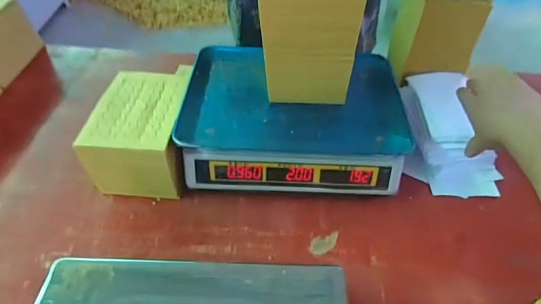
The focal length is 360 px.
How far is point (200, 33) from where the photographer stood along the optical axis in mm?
2302

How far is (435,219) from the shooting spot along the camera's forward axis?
51.4 centimetres

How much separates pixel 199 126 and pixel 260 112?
9.0 centimetres

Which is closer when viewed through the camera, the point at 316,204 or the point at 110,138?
the point at 110,138

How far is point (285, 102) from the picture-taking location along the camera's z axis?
538 mm

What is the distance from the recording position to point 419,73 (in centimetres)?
63.5

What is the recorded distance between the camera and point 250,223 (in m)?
0.520

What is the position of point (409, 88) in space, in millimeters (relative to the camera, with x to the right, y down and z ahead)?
(250, -114, 624)

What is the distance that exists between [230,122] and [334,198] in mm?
195

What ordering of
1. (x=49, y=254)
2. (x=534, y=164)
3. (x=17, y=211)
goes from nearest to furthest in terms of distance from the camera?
(x=534, y=164) < (x=49, y=254) < (x=17, y=211)

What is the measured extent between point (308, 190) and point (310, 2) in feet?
0.909

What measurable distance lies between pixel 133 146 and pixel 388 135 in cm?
34.4

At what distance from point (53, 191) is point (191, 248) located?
241 mm

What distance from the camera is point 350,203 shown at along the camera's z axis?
538 millimetres

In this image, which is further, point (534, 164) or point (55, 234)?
point (55, 234)

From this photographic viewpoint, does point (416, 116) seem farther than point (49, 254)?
Yes

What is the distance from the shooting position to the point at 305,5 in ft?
1.293

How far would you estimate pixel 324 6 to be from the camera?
39.3 cm

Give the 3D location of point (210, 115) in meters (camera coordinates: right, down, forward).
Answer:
(-0.086, -0.053, 0.524)

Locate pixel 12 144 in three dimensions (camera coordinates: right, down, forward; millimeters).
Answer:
(-427, -12, 626)

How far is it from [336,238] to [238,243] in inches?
5.46

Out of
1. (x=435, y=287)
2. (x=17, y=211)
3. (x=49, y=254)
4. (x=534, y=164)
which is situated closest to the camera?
(x=534, y=164)

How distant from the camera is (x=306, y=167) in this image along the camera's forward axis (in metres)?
0.508
